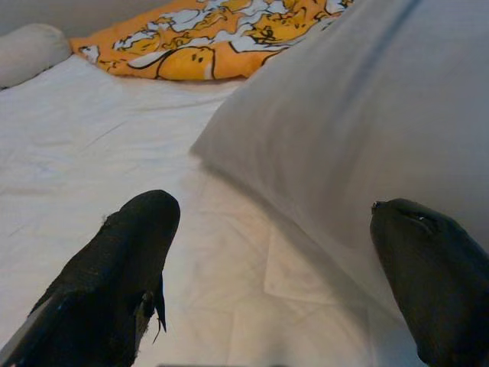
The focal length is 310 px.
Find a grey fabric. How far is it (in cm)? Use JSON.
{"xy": [34, 47], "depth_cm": 89.6}
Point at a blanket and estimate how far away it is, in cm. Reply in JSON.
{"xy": [186, 40], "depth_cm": 80.0}
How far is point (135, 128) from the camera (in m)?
0.570
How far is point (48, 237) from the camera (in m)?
0.416
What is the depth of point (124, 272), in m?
0.064
